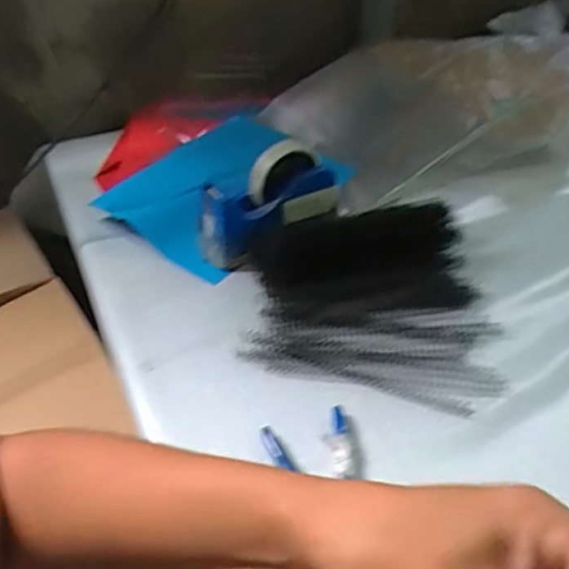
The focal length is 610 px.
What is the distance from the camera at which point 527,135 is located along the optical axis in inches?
30.80

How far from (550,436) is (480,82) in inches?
22.08

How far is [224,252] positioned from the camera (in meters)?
0.662

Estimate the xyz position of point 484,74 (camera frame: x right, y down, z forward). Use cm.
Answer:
(28.4, -29.7, 86.3)

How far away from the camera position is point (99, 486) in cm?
27.6

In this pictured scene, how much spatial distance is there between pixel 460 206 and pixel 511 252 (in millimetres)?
129

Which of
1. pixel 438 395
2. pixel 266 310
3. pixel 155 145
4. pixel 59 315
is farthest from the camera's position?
pixel 155 145

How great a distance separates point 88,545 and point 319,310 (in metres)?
0.361

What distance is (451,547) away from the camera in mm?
205

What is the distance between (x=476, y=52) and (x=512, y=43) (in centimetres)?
5.0

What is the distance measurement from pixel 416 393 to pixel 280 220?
24.3cm

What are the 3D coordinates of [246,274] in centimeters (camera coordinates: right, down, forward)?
(-4.1, -1.1, 65.5)

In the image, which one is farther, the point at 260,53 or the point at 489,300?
the point at 260,53

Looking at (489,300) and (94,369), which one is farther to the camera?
(94,369)

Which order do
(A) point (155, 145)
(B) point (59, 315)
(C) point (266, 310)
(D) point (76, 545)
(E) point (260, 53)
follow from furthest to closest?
1. (E) point (260, 53)
2. (A) point (155, 145)
3. (B) point (59, 315)
4. (C) point (266, 310)
5. (D) point (76, 545)

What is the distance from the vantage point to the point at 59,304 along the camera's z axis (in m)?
0.793

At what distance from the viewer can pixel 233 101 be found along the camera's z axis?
1068mm

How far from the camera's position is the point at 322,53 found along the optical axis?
1.169 meters

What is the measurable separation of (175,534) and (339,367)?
0.321 meters

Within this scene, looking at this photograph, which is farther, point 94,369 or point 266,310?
point 94,369

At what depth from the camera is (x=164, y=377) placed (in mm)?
556

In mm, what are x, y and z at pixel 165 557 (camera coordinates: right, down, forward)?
(-52, 120, 268)

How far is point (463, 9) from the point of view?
1.180 m
